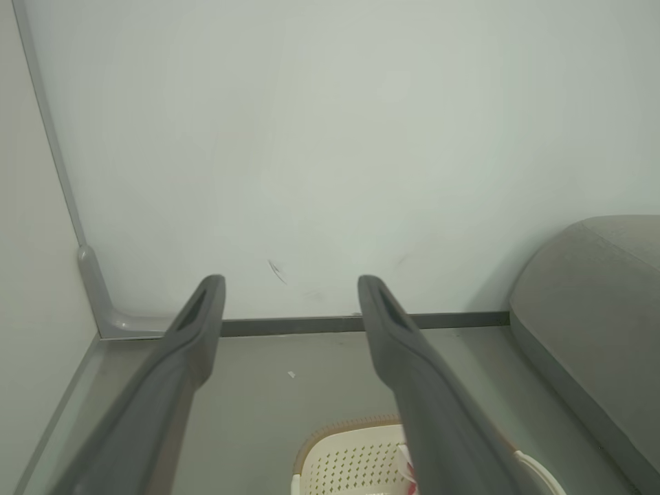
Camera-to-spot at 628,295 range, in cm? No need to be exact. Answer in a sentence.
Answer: Its depth is about 54cm.
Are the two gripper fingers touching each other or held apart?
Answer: The two gripper fingers are held apart.
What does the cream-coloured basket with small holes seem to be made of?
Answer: Plastic
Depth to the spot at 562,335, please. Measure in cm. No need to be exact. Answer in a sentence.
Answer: I'd say 64cm.
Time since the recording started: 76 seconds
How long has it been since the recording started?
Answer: 76 seconds
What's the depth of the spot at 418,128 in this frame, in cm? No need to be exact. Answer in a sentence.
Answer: I'd say 57cm.
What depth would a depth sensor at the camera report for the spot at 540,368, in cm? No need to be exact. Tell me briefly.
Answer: Maybe 73cm.
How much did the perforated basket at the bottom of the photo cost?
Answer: Can't tell from the photo
